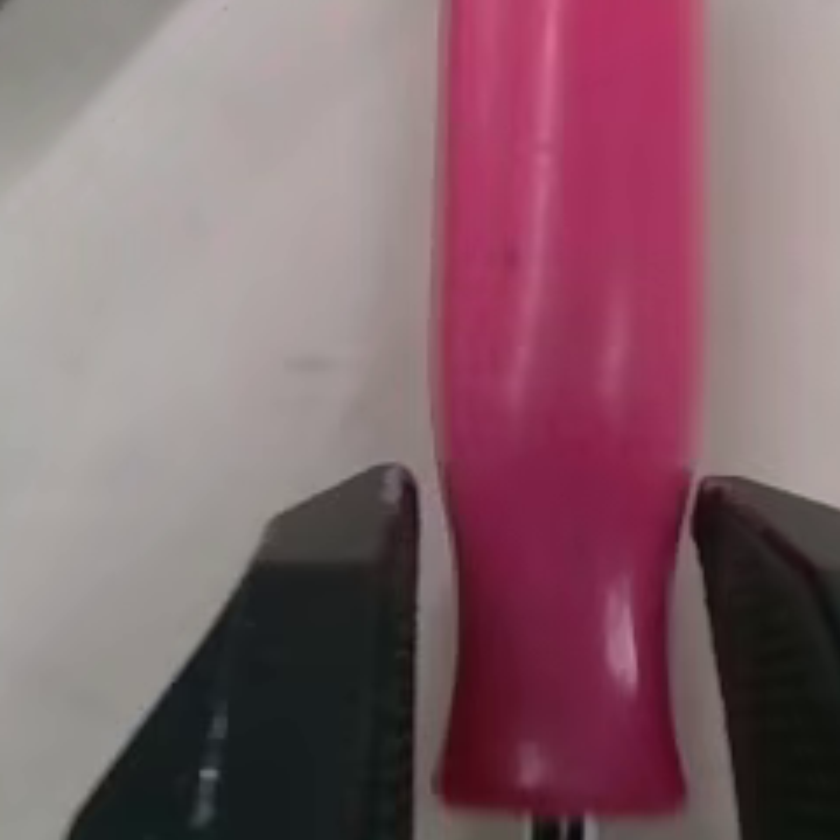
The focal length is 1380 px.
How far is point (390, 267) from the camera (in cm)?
11.7
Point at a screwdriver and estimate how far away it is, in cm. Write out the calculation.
Position in the image: (565, 264)
Endpoints: (442, 460), (691, 460)
Size in the image = 691 - 442 = 249 px
Physical size: about 1.9 cm
Depth = focal length * physical size / size in the image = 1380 * 1.9 / 249 = 10.5 cm
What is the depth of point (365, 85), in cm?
12.2
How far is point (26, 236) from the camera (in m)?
0.118
